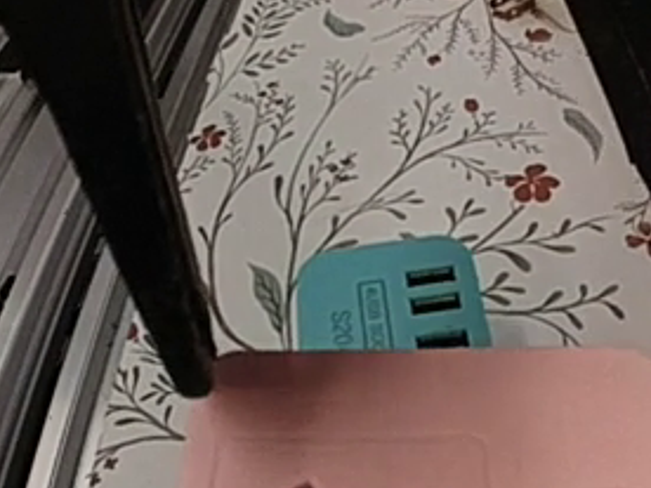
Of the two, the surface at (41, 326) and the surface at (468, 380), the farther is the surface at (41, 326).
The depth at the surface at (41, 317) is 271 mm.
The distance between the camera and the surface at (494, 373) comes out to 95 mm.
The surface at (251, 97) sits 333 mm from the camera.
